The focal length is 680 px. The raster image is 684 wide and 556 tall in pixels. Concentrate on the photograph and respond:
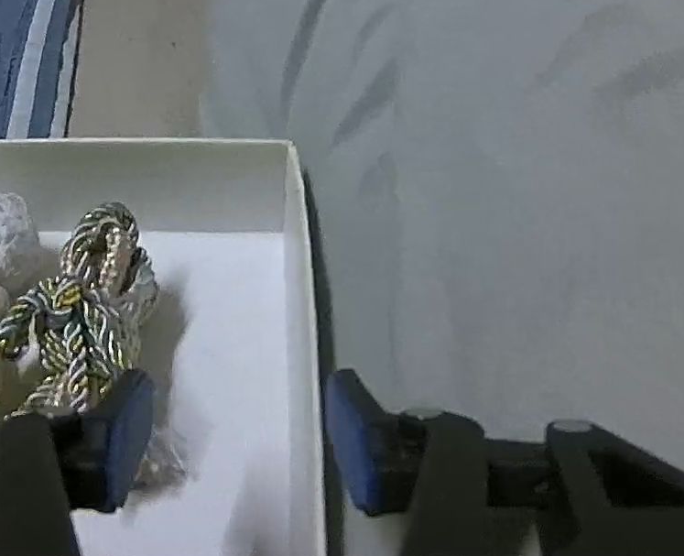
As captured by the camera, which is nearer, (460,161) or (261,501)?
(460,161)

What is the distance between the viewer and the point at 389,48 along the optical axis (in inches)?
9.40

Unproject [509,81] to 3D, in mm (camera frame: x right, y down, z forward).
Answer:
(50, -55, 188)

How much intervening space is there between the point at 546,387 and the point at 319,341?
0.092 meters

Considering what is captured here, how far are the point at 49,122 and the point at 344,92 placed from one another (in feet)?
0.559

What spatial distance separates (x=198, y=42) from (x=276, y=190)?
173 millimetres

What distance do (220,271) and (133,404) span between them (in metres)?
0.155

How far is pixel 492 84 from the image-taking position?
0.191 m

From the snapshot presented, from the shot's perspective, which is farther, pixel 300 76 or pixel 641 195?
pixel 300 76

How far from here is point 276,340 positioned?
0.253 metres

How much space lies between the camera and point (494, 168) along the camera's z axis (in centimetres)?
17.7

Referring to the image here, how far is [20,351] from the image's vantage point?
193 millimetres

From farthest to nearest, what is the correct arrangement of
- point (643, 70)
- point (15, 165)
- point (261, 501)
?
point (15, 165) > point (261, 501) > point (643, 70)

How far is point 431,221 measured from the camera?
187mm

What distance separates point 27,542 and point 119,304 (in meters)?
0.159

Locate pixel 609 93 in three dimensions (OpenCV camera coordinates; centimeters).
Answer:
(7.2, -4.7, 16.7)

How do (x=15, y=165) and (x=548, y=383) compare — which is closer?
(x=548, y=383)

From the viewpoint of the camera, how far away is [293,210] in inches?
9.63

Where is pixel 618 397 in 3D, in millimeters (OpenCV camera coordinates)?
(56, 24, 128)

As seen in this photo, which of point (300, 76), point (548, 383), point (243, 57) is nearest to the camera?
point (548, 383)

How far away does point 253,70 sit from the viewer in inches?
11.59

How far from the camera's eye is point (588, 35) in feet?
0.590

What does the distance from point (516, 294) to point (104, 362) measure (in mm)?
121
